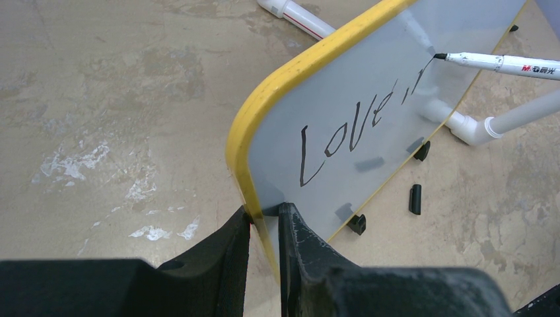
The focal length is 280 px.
Relative to the jaws, the side-to-side position of the whiteboard at (335, 121) is 3 cm right.
The marker at (514, 65) lies to the gripper's right.
To be level with the marker at (514, 65), the gripper must still advance 7 cm.
